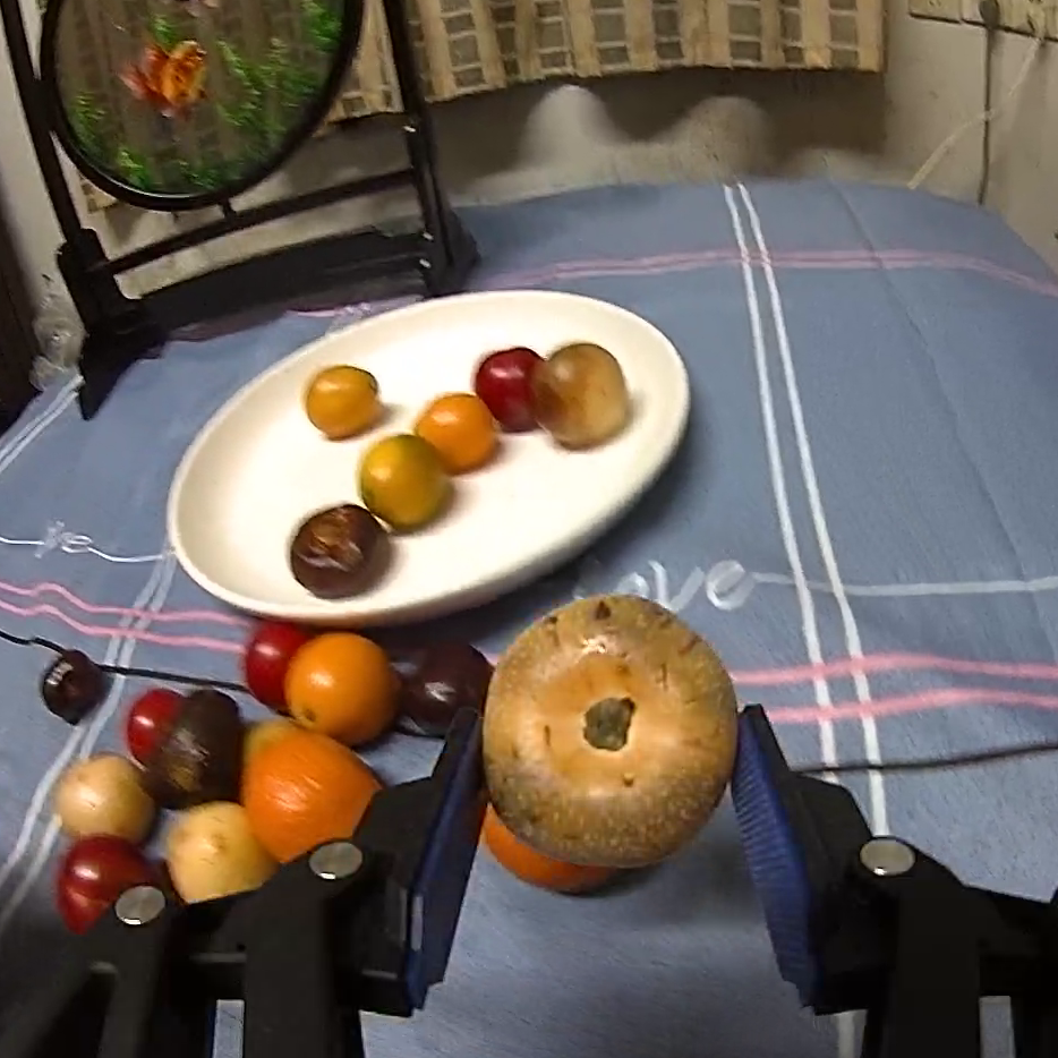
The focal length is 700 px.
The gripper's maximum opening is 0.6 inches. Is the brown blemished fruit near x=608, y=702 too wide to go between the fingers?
yes
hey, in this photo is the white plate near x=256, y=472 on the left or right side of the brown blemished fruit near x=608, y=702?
left
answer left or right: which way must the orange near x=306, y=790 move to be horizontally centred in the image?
right
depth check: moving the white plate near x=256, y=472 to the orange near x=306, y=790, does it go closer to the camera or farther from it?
closer
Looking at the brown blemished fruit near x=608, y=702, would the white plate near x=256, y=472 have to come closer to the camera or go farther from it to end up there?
closer
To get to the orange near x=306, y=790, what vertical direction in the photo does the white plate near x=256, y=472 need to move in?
down
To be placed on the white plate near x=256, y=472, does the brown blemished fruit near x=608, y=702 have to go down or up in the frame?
up
